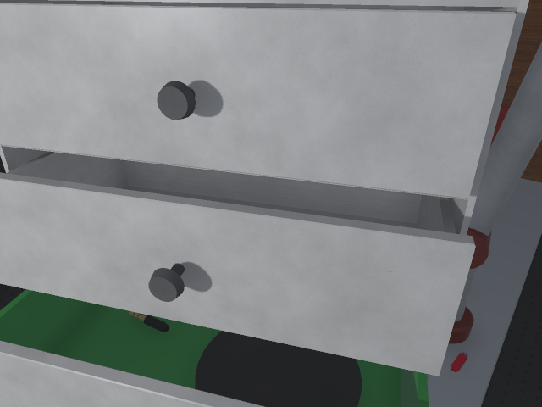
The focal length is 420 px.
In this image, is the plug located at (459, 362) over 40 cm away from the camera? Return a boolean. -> True
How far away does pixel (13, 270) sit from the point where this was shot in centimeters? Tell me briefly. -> 40 cm from the camera.
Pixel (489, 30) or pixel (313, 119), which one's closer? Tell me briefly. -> Pixel (489, 30) is in front.
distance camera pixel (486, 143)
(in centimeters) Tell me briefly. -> Close to 29 cm.
